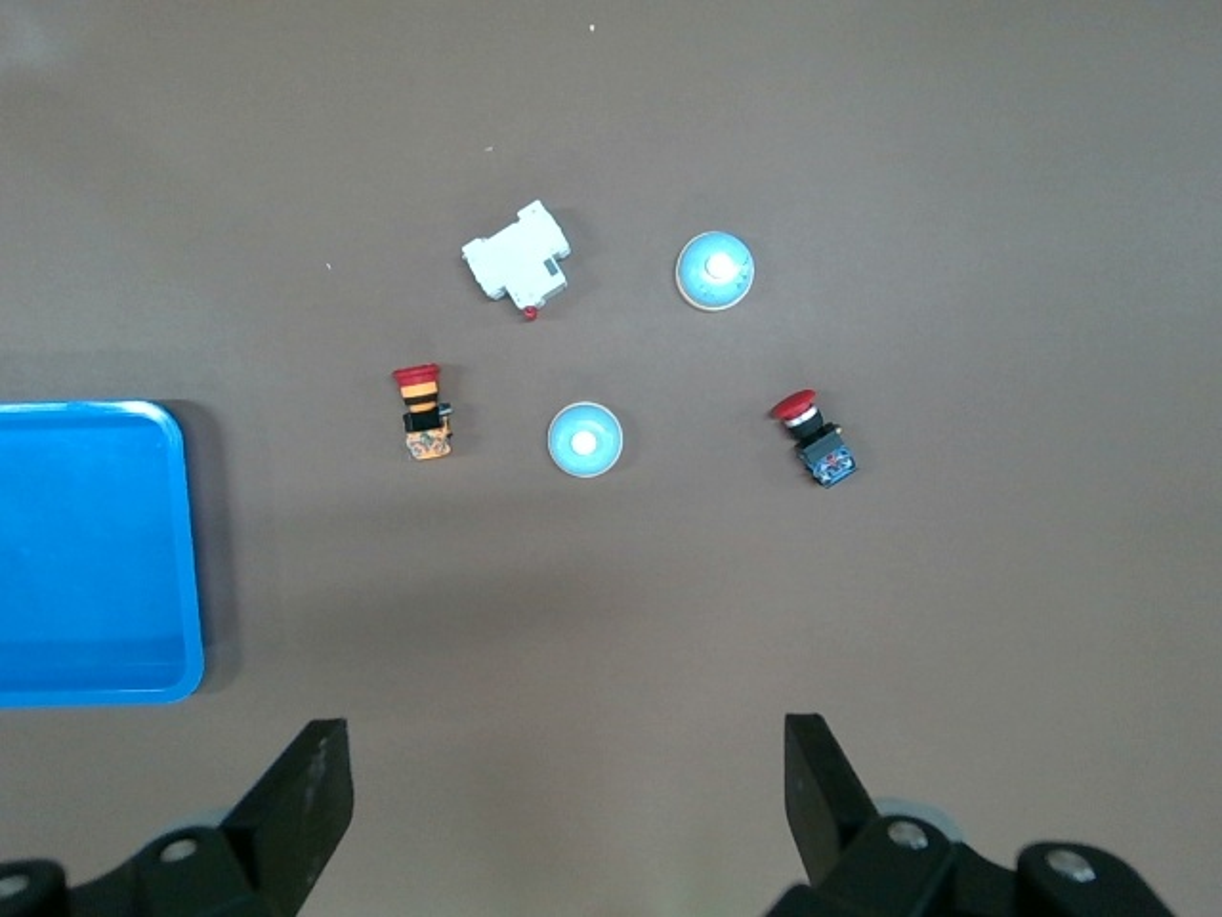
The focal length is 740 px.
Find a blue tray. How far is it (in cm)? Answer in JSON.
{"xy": [100, 602], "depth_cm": 65.6}
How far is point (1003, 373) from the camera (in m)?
0.629
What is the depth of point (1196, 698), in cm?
66.0
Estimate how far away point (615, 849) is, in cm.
68.3
